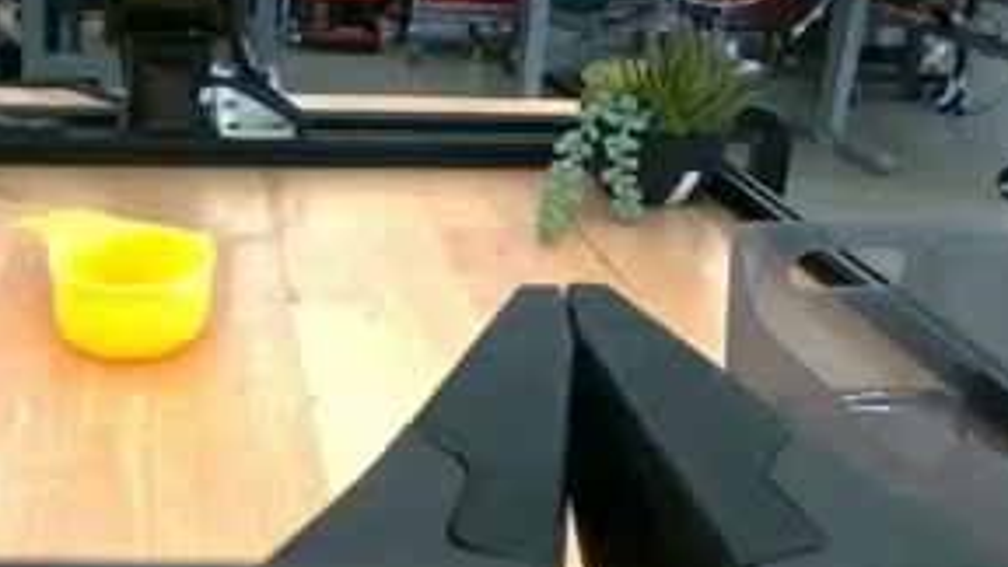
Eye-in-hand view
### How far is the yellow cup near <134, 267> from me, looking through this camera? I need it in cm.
50.8 centimeters, roughly.

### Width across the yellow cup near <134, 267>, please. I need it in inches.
The yellow cup near <134, 267>: about 2.6 inches.

